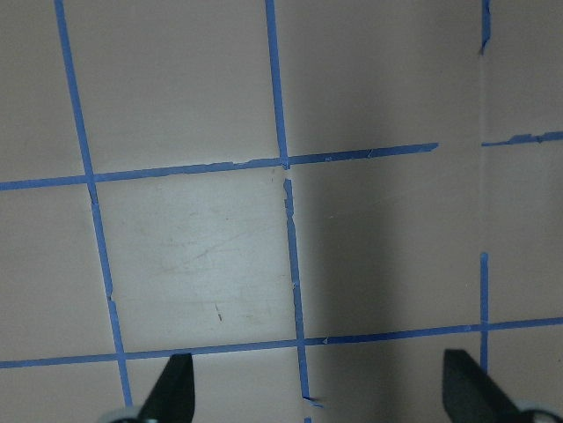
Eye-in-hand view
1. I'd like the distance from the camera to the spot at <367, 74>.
47 centimeters
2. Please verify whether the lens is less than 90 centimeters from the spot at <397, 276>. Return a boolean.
true
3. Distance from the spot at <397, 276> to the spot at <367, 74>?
25 centimeters
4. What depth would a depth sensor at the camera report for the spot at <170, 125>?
48 centimeters
